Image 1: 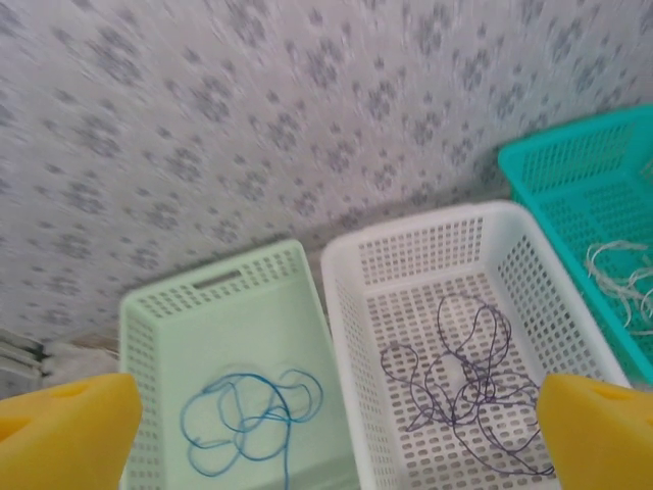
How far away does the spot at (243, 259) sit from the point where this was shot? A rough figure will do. ~54 cm
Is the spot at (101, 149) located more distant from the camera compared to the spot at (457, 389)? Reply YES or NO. NO
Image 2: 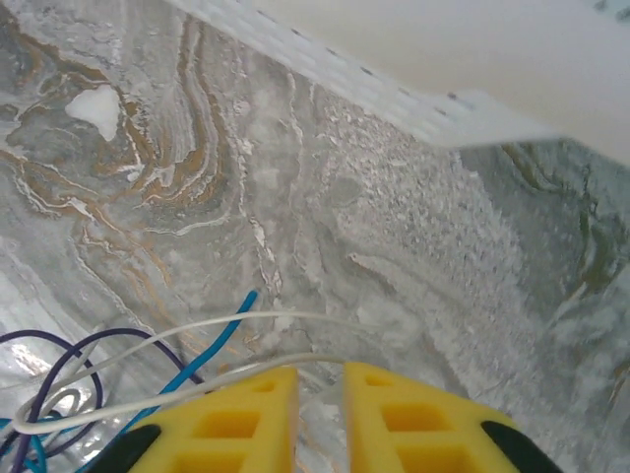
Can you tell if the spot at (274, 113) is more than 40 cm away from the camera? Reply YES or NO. NO
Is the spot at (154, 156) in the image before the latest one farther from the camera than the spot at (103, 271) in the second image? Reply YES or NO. YES
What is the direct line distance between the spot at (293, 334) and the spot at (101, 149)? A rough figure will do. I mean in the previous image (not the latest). ~32 cm
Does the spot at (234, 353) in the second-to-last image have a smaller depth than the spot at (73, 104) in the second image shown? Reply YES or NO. NO
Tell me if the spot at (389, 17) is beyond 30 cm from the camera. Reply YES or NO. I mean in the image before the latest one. YES
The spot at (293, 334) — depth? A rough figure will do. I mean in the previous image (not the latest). ~56 cm
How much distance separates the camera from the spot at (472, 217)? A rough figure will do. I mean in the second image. ~15 cm
